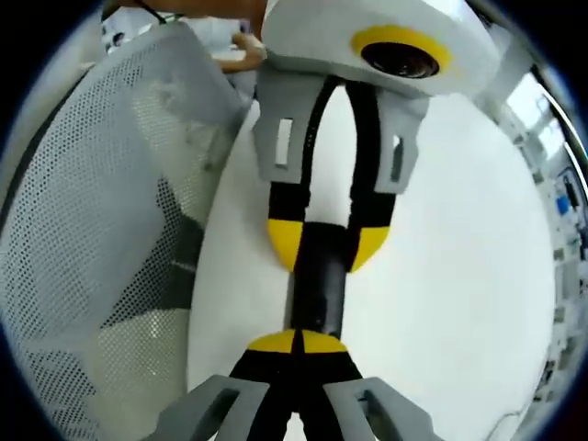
Comparing the spot at 358,364 with the spot at 248,188, the nearer to the camera is the spot at 358,364.
Measured from the camera, the closer of the spot at 260,166 and the spot at 260,211 is the spot at 260,166.
Measured point to point, the spot at 260,211 and the spot at 286,288 are 7 cm apart.
distance from the spot at 191,348 to the spot at 248,188 is roughly 15 cm
Looking through the camera, the spot at 286,288 is about 14 cm away.
